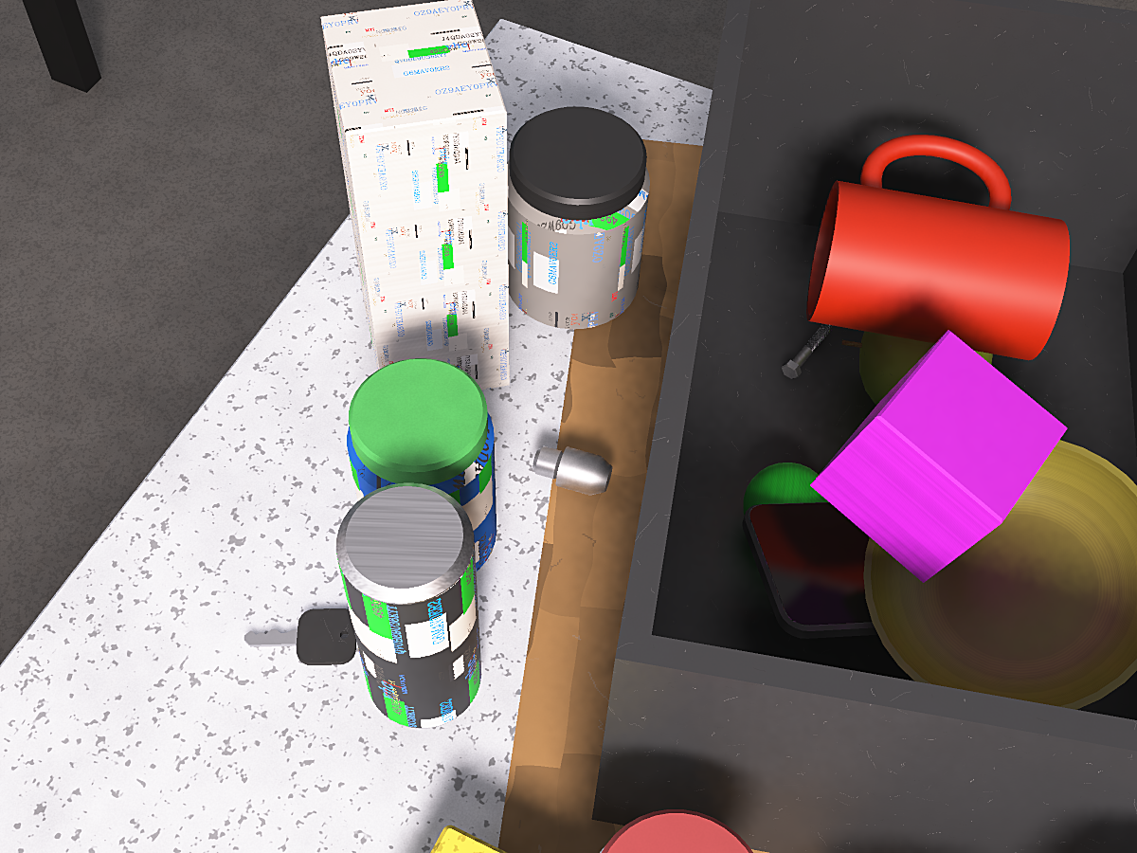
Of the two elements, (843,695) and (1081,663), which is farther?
(1081,663)

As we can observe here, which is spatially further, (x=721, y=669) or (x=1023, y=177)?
(x=1023, y=177)

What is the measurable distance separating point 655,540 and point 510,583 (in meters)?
0.193

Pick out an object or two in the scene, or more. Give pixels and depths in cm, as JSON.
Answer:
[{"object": "plug", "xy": [573, 469], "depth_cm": 66.2}, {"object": "bolt", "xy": [811, 345], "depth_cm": 72.3}]

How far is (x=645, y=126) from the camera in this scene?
83.1 cm

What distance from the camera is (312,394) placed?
27.89 inches

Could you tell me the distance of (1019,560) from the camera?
1.883ft

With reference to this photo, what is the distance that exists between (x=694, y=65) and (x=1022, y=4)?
4.132 ft

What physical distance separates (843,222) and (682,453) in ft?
0.506

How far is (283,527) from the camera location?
663 mm

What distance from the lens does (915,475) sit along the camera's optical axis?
1.681 ft

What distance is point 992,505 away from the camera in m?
0.500

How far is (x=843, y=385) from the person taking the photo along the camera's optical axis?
0.717m

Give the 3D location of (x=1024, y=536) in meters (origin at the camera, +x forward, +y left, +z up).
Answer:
(0.577, -0.198, -0.048)

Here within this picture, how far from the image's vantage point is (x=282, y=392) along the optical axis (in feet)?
2.324

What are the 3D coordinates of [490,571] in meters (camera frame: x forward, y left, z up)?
(0.652, 0.038, -0.071)

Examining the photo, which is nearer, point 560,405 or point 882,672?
point 882,672

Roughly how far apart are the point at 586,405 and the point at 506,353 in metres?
0.052
